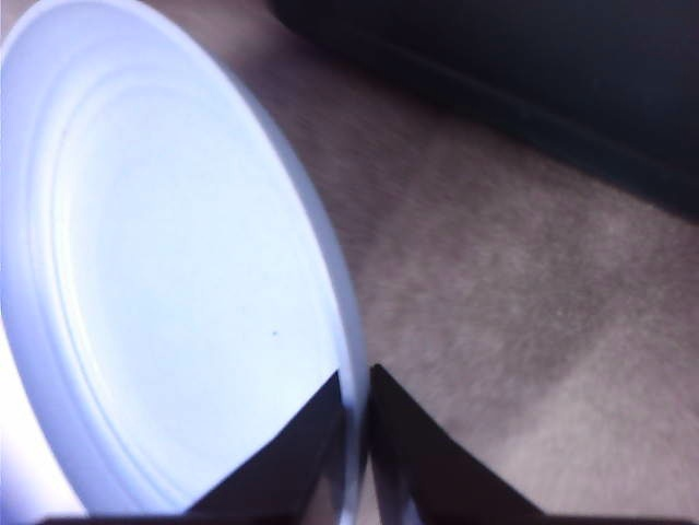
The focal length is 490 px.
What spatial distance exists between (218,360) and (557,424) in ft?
0.389

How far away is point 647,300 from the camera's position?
16.1cm

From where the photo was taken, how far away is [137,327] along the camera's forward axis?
0.184 metres

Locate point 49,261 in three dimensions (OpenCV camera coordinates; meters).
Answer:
(-0.129, 0.000, 0.207)

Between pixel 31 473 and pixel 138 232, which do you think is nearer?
pixel 138 232

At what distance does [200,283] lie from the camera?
0.496 feet

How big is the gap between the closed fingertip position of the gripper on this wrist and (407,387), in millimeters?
80

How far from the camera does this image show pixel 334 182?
8.23 inches

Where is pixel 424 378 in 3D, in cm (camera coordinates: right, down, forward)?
(2.6, 4.7, 19.5)

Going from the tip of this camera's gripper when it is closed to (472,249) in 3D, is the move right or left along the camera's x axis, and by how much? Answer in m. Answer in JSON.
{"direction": "right", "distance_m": 0.042}

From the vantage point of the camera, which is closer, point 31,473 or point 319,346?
point 319,346

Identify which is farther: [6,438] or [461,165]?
[6,438]

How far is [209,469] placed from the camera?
16.3cm

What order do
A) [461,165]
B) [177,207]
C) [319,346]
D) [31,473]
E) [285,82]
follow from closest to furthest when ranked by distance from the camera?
1. [319,346]
2. [177,207]
3. [461,165]
4. [285,82]
5. [31,473]

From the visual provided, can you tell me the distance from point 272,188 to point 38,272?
14.5cm

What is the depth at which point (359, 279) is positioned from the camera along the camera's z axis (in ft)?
0.676

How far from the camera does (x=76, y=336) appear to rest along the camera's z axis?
208mm

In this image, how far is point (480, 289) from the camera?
18.4 centimetres

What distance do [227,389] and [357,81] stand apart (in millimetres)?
130

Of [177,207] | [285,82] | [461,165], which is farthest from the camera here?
[285,82]

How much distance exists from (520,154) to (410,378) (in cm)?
9.5

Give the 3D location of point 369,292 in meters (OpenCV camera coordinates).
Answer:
(0.005, 0.013, 0.204)

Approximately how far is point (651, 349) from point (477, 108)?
10.0 centimetres

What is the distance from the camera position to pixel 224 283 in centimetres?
14.4

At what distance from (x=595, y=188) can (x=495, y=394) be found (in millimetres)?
81

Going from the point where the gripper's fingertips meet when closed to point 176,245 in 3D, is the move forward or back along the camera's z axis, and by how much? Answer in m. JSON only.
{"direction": "forward", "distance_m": 0.032}

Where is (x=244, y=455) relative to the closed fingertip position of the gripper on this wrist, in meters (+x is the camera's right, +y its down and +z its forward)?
(-0.036, 0.030, 0.028)
